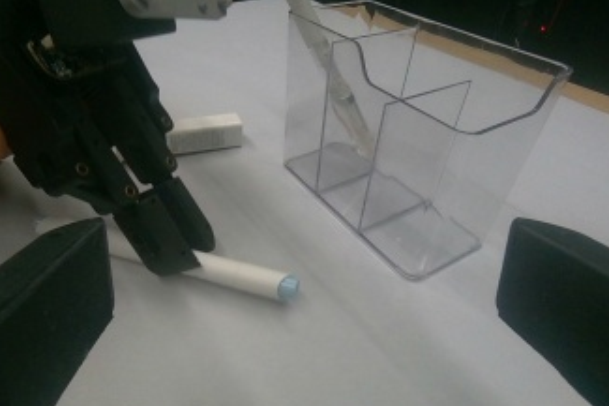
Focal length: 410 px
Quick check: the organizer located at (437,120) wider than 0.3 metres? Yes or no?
no
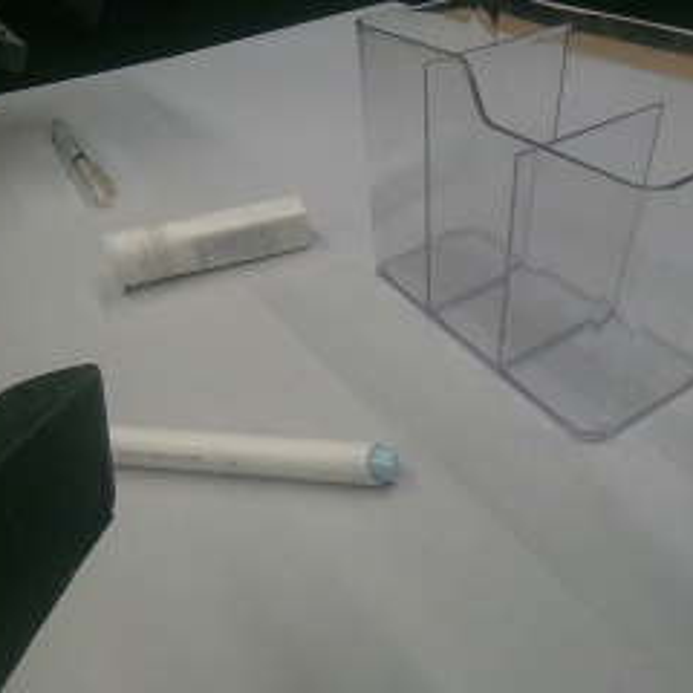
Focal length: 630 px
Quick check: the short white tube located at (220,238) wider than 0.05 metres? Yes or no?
no
